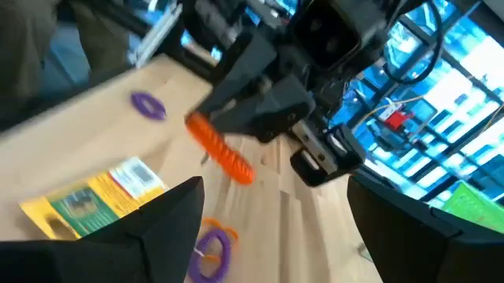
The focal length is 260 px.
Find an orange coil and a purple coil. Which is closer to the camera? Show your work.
Orange coil: pixel (235, 165), depth ≈ 11.9 cm
Purple coil: pixel (217, 234), depth ≈ 27.0 cm
Comparison: 11.9 < 27.0
Closer to the camera: orange coil
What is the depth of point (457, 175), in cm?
346.8
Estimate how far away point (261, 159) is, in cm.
47.2
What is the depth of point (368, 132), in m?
3.20
